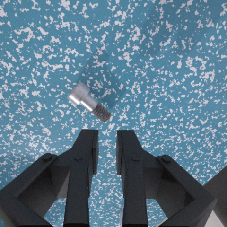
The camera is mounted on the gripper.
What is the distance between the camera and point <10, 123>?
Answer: 0.132 metres
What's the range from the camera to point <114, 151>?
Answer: 0.155 metres
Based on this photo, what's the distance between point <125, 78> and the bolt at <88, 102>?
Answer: 0.039 metres
